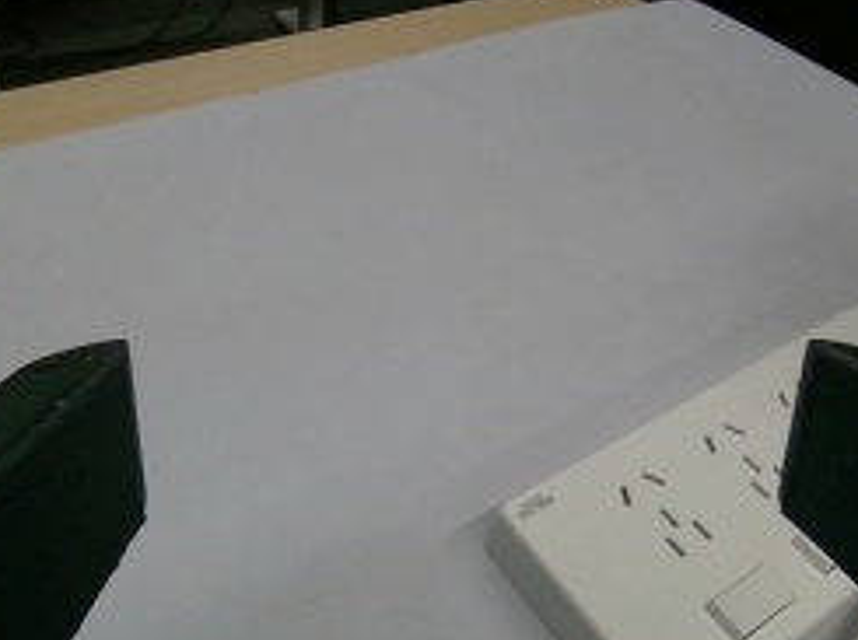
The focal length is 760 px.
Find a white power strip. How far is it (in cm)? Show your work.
Pixel: (663, 568)
Edge pixels: (683, 408), (838, 611)
Size in pixels = √((838 − 683)² + (611 − 408)²) = 255 px
Physical size ≈ 8.6 cm
Depth = focal length × physical size / size in pixels = 760 × 8.6 / 255 = 25.6 cm
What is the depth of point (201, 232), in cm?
36.9
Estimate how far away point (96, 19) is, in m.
1.722
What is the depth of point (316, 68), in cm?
50.7
